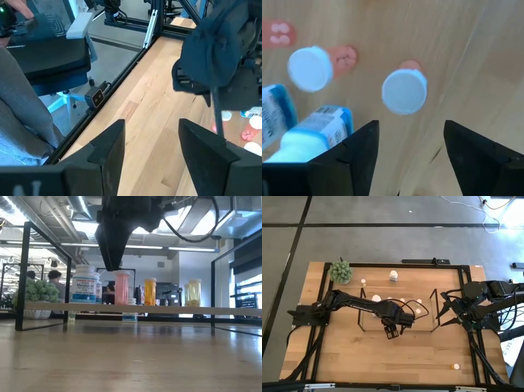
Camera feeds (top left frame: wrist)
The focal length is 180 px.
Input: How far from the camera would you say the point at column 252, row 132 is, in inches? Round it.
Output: Around 13 in
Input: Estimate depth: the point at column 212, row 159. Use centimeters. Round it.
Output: Around 7 cm
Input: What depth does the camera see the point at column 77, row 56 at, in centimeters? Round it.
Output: Around 103 cm
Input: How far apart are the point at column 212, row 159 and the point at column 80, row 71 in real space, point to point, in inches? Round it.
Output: Around 42 in
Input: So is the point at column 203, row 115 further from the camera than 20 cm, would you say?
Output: Yes
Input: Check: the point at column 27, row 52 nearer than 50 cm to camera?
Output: No
